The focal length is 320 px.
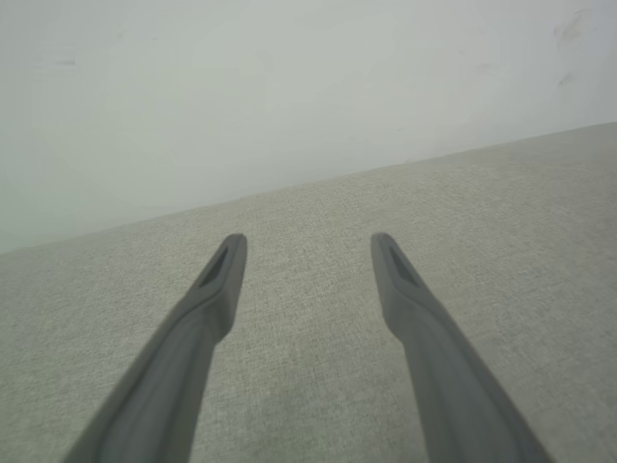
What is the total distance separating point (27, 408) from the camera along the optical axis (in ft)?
0.559

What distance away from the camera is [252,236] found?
0.936 ft

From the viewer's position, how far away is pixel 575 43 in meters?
0.548

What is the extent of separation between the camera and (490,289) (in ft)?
0.633

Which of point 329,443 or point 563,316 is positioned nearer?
point 329,443

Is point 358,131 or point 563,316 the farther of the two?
point 358,131

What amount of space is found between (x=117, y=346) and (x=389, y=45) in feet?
1.725

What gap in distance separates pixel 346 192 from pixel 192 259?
6.56 inches

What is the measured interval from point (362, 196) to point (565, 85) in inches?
23.38

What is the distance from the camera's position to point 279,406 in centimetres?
15.4

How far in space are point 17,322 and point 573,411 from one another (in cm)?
34.9

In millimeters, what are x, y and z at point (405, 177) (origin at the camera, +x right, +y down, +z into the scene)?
(111, -62, 351)

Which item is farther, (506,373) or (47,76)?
(47,76)

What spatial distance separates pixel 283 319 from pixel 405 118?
18.68 inches

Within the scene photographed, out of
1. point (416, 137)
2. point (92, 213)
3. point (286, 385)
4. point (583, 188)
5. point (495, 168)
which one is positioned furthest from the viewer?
point (416, 137)

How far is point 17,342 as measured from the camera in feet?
0.706

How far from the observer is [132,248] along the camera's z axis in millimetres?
304

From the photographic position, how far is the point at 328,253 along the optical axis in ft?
0.806

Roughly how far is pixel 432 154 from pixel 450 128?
0.181 feet

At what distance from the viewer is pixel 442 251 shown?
0.228 meters

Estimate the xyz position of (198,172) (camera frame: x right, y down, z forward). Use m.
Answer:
(-0.178, -0.096, 0.515)

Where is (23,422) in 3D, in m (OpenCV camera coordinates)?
(-0.150, 0.101, 0.165)

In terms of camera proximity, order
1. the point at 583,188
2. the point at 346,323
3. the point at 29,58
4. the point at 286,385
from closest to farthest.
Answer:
the point at 286,385
the point at 346,323
the point at 583,188
the point at 29,58
